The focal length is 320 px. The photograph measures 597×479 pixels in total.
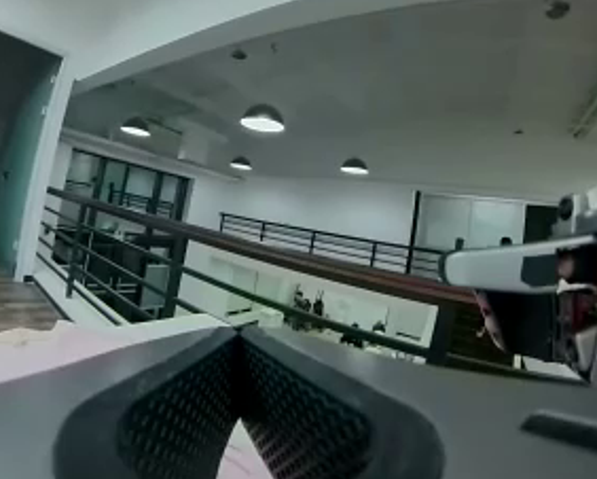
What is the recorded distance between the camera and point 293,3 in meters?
1.233

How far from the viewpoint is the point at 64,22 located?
6.642 ft

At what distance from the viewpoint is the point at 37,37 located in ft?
6.151

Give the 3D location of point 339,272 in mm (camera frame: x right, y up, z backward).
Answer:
(149, -119, -1173)

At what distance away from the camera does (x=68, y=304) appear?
85.14 inches

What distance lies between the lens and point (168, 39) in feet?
5.482

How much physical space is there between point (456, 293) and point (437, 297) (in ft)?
0.203

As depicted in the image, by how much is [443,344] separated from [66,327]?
1044 millimetres

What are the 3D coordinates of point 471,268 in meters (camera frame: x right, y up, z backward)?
(0.117, -0.022, -0.214)

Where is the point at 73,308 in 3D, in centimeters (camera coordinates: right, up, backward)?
(-171.1, -61.6, -211.5)

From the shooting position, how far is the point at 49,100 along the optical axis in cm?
220.5

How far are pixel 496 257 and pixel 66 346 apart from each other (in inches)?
27.55

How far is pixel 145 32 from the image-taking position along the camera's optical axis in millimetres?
1827

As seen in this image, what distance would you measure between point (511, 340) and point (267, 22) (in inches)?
66.45

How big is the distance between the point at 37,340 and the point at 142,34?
2.260 metres

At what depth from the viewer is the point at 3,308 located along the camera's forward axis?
5.943 ft

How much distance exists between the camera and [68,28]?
2.083 metres
